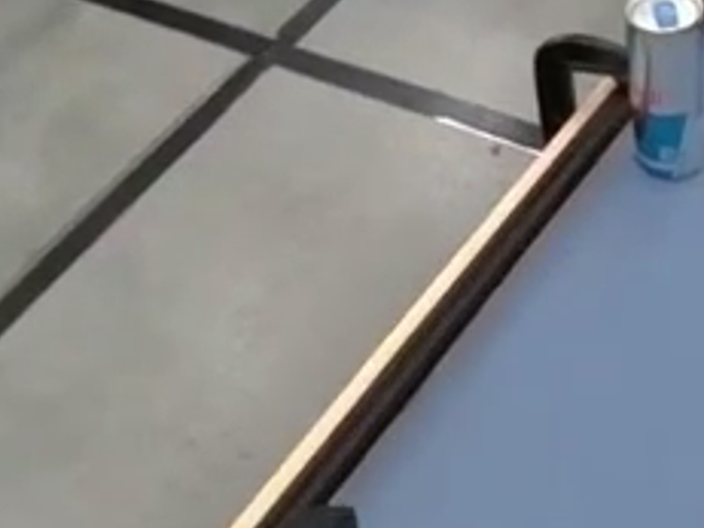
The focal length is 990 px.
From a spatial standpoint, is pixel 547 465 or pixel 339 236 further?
pixel 339 236

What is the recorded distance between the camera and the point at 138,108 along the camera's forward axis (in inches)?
98.71

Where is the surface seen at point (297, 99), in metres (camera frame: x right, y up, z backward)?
(-0.109, 0.366, -2.373)

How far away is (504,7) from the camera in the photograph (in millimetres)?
2442

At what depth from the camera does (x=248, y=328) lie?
190.9 centimetres

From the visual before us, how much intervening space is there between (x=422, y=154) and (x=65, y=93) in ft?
3.141

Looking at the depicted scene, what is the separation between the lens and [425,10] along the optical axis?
2.512 m

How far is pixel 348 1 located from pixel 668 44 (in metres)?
2.042

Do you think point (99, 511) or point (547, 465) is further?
point (99, 511)

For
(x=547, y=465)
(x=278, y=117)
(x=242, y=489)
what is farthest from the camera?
(x=278, y=117)

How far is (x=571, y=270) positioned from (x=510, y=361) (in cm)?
8.7

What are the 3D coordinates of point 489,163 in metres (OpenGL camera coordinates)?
(0.285, 0.206, -2.052)

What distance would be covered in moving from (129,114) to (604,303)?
6.495ft

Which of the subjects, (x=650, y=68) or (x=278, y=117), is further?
(x=278, y=117)

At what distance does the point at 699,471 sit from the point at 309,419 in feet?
3.903

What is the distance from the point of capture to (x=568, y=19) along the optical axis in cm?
234.3

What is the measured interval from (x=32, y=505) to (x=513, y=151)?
3.629 ft

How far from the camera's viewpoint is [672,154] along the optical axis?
0.713 metres

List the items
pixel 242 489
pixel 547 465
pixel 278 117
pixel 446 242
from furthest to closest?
1. pixel 278 117
2. pixel 446 242
3. pixel 242 489
4. pixel 547 465

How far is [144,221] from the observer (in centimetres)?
220.6

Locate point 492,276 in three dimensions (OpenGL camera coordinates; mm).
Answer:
(100, -8, -701)

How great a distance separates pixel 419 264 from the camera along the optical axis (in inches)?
74.72

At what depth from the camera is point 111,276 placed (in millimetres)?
2119
